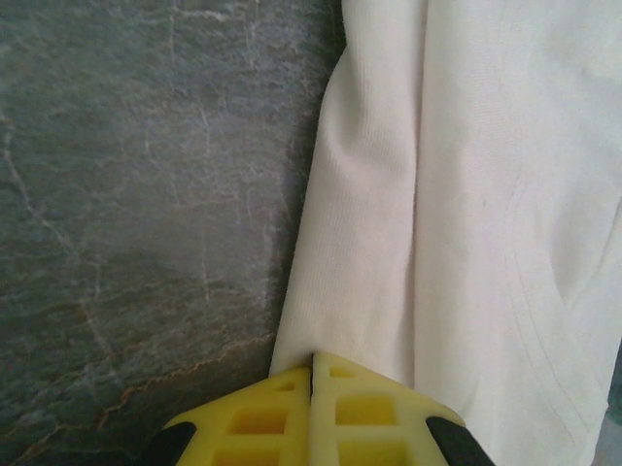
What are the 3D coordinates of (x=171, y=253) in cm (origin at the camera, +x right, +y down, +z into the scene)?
(-2.5, 0.4, 7.1)

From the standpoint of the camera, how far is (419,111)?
9.7 centimetres

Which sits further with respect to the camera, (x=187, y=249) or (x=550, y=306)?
(x=550, y=306)

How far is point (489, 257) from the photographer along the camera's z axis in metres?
0.123

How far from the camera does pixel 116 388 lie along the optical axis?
6.9 cm

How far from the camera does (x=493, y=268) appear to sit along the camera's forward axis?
0.127m

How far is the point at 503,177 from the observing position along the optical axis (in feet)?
0.410

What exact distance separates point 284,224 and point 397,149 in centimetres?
3.2

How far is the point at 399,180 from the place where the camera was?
9.1 cm

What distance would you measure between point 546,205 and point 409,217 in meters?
0.089

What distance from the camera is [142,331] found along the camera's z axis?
7.0cm

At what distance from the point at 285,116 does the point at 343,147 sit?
14 millimetres

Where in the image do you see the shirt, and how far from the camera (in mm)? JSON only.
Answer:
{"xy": [466, 194], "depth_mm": 104}

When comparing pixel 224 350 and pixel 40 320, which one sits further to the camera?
pixel 224 350

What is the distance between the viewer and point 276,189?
0.083 metres

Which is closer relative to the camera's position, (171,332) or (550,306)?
(171,332)

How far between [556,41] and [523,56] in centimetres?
2.6

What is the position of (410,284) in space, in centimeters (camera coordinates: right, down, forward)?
(2.8, 1.4, 10.4)
